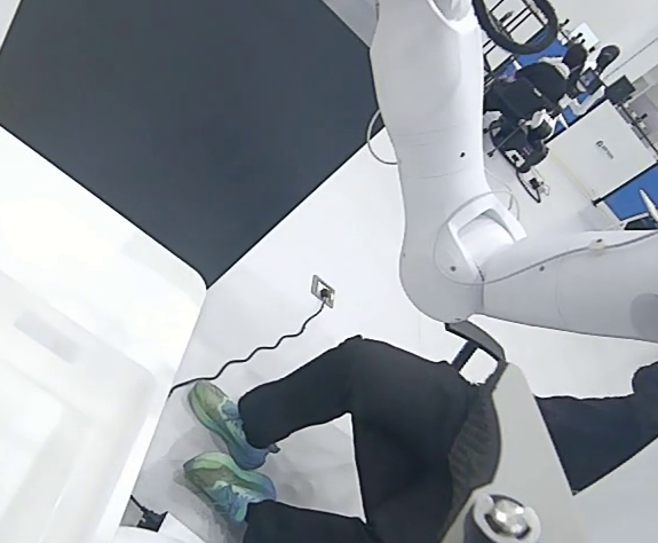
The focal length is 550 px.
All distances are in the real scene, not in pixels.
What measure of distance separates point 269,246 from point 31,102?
1.22 m

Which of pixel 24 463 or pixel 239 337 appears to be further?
pixel 239 337

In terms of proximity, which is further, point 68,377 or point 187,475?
point 187,475

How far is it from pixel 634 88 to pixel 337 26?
6.58 meters

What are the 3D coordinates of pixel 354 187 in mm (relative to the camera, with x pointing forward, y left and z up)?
(3303, -134, 473)

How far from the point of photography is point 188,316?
2.170 ft

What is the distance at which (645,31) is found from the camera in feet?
21.89

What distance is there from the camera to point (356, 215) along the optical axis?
3108mm

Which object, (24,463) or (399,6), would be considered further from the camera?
(399,6)

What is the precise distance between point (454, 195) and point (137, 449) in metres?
0.39

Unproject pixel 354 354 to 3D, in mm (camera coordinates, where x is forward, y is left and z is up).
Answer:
(1328, -60, -197)

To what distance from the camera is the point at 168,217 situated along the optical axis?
1408 mm

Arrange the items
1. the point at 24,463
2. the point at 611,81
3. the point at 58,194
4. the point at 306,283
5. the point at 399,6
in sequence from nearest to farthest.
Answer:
the point at 24,463
the point at 399,6
the point at 58,194
the point at 306,283
the point at 611,81

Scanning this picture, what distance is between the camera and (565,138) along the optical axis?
661.7 cm

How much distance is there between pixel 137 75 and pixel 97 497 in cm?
100.6

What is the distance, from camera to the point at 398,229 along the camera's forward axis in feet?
11.19

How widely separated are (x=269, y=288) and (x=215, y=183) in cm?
87.0

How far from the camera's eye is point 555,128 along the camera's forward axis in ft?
19.83

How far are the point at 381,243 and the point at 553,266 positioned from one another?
8.629 feet

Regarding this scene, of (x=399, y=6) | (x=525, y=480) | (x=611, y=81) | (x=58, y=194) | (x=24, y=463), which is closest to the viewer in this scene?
(x=525, y=480)

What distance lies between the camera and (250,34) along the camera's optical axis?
3.658ft

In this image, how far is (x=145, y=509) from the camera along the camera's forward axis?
1.09 m

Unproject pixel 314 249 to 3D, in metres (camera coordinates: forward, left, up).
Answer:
(2.586, 0.070, 0.100)
